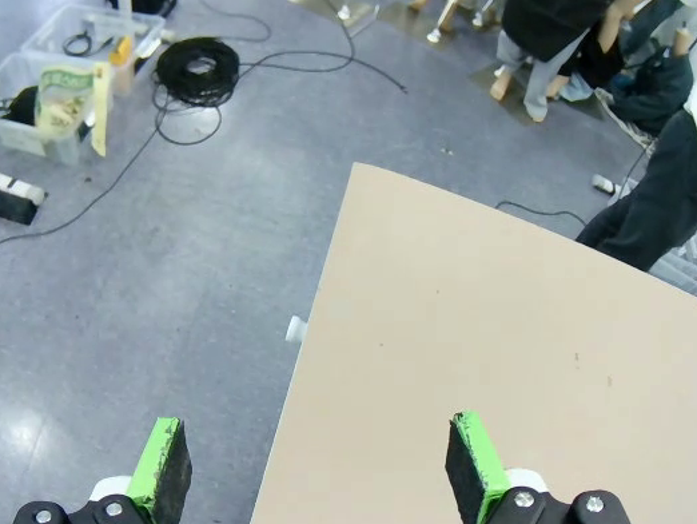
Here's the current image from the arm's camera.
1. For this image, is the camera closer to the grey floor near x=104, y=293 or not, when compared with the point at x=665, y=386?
no
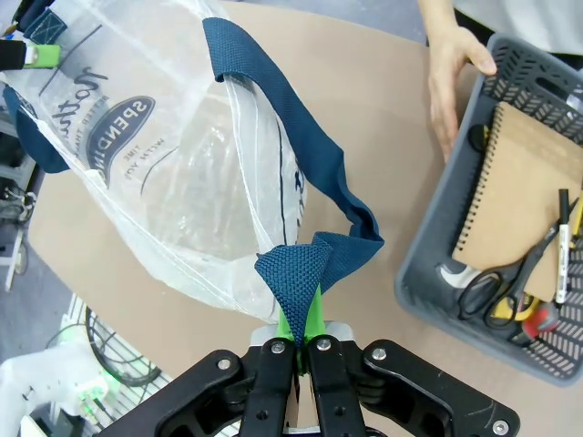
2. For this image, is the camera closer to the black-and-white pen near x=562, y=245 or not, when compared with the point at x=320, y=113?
yes
